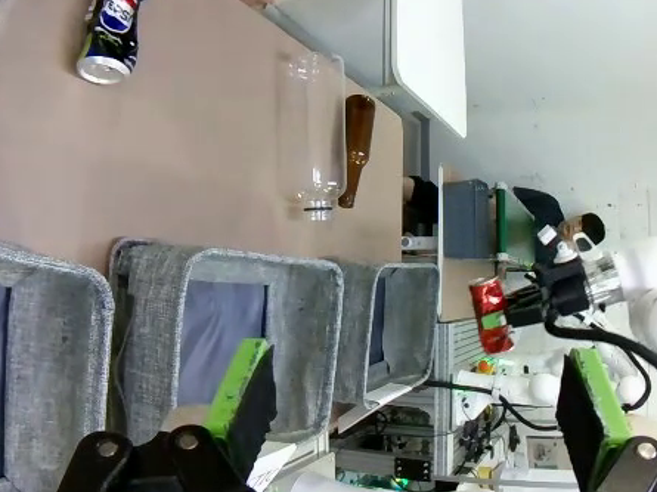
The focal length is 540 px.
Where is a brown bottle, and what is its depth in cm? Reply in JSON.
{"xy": [359, 105], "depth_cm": 90.0}
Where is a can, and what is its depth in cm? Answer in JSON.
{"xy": [107, 61], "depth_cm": 40.9}
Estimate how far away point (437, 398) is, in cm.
206.5
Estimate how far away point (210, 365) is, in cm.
57.1
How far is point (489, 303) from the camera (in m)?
0.826
